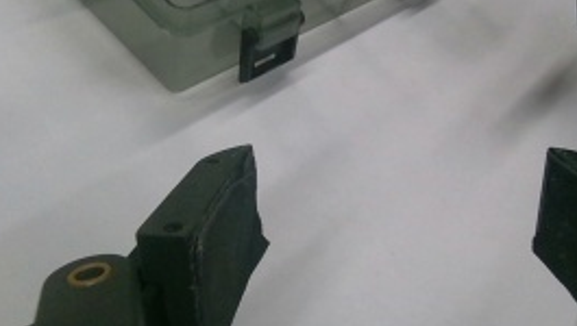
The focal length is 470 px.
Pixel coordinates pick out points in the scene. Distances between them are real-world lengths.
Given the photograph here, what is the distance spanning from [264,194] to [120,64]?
7.3 centimetres

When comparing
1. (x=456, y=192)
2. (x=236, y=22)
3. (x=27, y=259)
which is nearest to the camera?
(x=27, y=259)

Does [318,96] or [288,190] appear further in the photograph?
[318,96]

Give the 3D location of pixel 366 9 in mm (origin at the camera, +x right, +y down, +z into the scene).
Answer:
(41, -79, 241)

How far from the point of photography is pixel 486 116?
221 mm

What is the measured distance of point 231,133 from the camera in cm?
18.0

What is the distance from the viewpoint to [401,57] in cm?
22.8

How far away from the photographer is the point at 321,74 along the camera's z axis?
0.681ft

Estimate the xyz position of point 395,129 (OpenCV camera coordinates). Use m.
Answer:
(0.046, -0.015, 0.201)

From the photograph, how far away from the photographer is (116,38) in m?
0.190

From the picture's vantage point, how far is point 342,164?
18.5cm

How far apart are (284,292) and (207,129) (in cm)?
6.6

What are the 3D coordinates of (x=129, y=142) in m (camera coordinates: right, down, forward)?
(-0.053, -0.007, 0.169)

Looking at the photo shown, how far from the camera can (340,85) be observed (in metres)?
0.207

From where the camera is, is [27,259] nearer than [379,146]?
Yes

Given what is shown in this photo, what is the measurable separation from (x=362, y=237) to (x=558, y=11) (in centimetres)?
23.2

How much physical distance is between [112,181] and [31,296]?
0.132ft

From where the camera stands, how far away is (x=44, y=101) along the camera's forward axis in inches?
6.67

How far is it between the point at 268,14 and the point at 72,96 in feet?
0.240

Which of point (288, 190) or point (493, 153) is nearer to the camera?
point (288, 190)

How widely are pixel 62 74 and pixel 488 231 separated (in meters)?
0.170

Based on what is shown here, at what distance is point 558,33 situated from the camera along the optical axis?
27.7 centimetres

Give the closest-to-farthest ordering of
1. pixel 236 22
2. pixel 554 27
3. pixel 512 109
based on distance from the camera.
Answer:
pixel 236 22, pixel 512 109, pixel 554 27
